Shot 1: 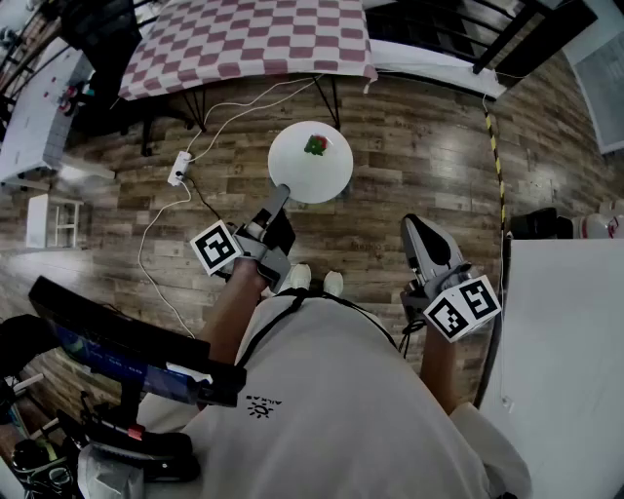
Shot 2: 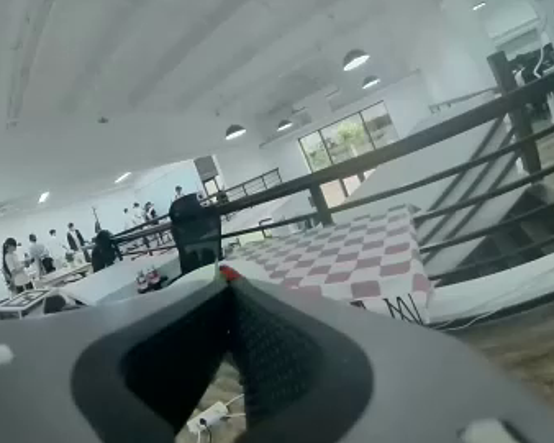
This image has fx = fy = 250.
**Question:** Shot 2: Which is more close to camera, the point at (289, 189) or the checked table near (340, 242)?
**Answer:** The checked table near (340, 242).

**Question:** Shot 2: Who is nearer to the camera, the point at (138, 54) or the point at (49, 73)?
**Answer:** The point at (49, 73).

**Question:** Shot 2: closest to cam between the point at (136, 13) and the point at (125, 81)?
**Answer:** The point at (136, 13).

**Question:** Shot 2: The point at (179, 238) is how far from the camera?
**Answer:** 1.98 m.

